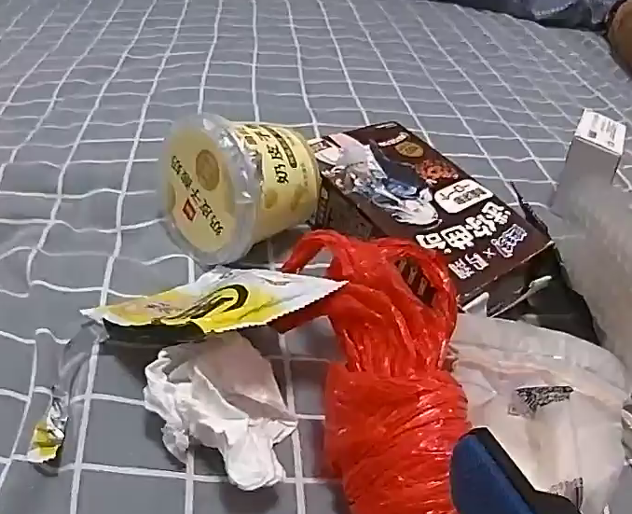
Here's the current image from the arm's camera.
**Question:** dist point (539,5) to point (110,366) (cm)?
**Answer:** 94.9

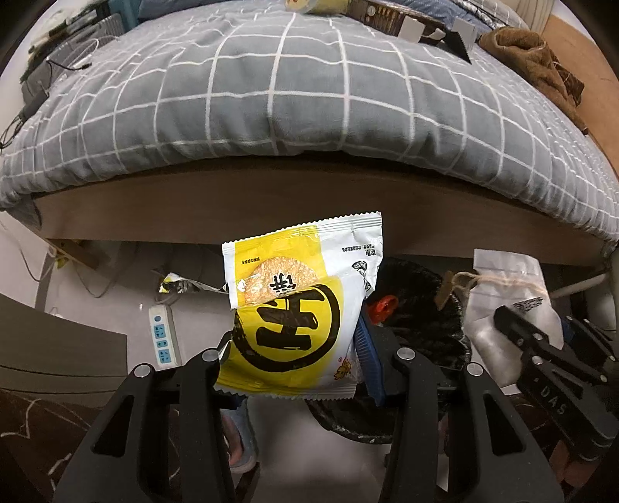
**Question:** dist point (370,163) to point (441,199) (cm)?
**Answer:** 9.3

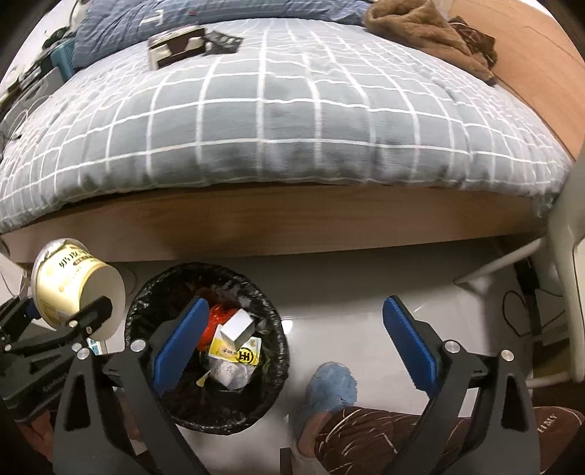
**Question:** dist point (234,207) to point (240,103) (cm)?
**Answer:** 12.1

